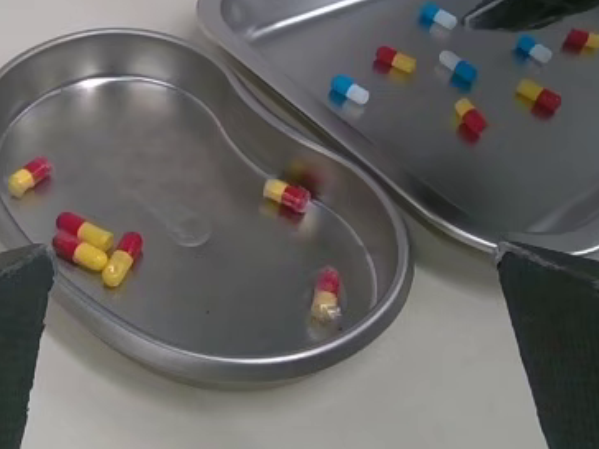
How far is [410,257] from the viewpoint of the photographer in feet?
0.702

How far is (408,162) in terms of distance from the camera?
0.926ft

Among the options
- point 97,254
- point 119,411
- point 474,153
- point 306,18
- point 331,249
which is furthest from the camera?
point 306,18

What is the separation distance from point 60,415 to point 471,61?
0.886ft

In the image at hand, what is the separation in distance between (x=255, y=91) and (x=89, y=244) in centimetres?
10.2

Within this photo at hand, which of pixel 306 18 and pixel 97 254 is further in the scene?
pixel 306 18

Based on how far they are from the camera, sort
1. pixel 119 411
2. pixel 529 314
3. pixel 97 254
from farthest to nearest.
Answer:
pixel 97 254
pixel 119 411
pixel 529 314

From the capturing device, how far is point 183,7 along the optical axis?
0.333 meters

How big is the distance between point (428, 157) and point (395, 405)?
125mm

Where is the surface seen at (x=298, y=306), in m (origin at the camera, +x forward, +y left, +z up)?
(0.218, 0.001, -0.027)

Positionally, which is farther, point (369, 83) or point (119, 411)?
point (369, 83)

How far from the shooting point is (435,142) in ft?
0.968

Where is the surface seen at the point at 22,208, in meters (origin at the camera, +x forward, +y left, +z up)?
(0.223, 0.099, 0.006)

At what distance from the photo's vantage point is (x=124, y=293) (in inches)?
8.16

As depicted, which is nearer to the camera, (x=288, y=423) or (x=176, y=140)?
(x=288, y=423)

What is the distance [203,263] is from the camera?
0.734 feet

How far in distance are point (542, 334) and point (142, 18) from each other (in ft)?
0.915

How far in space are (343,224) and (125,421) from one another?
0.355 feet

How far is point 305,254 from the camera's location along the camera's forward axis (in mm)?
234

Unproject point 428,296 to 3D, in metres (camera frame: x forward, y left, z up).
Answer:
(0.229, -0.044, -0.025)

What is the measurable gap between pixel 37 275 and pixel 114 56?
205mm

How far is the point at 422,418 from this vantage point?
19.6cm

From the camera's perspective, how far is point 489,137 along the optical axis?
0.304 m
